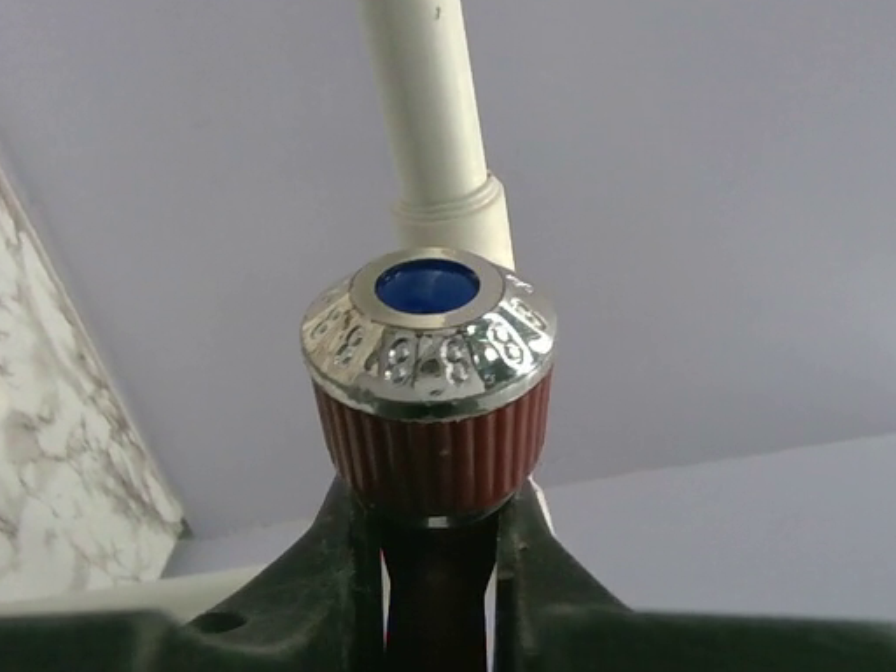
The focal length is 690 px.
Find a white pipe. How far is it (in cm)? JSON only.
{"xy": [454, 202], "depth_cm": 17.6}
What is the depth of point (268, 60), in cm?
52.6
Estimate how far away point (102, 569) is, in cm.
60.8
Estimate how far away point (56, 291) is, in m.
0.604
